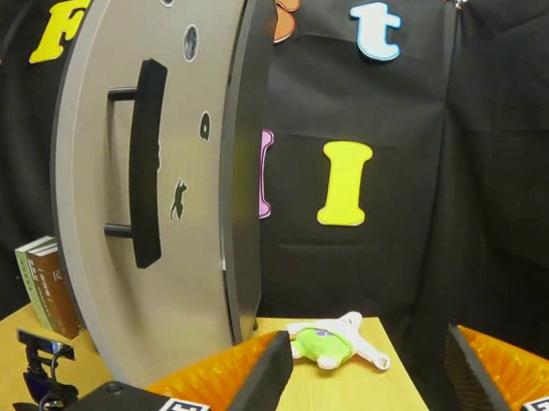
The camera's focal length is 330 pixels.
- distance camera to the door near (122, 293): 19.8 cm
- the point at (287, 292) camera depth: 97.9 cm
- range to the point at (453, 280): 84.1 cm
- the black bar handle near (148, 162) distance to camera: 18.4 cm
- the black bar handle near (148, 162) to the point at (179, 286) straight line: 16.9 cm
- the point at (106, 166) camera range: 18.2 cm
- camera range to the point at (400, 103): 89.9 cm
